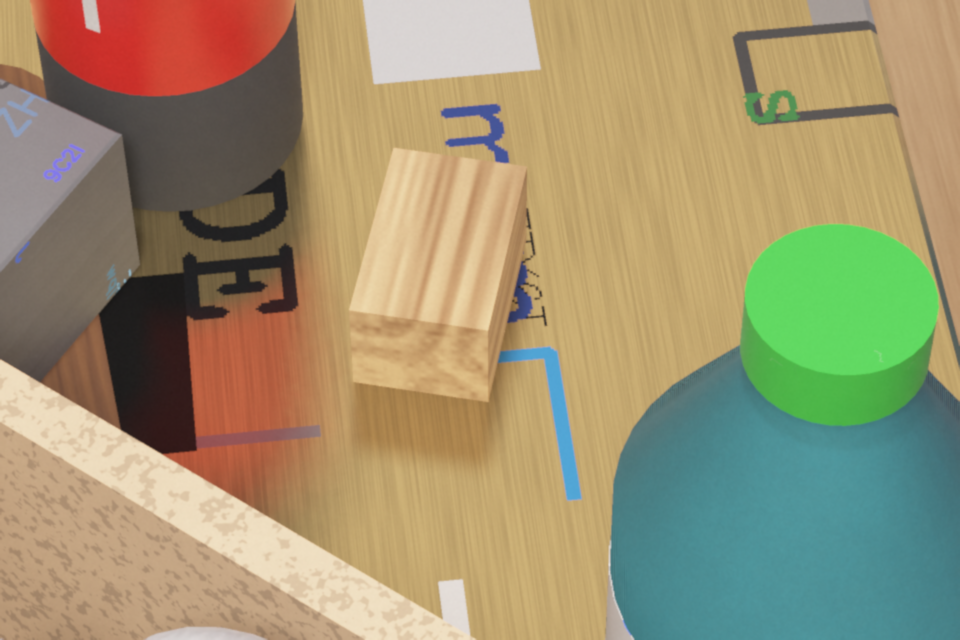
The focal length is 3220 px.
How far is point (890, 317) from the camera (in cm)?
49.7
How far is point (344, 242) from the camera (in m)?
0.744
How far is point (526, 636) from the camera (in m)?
0.677
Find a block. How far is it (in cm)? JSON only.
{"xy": [439, 274], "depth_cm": 70.4}
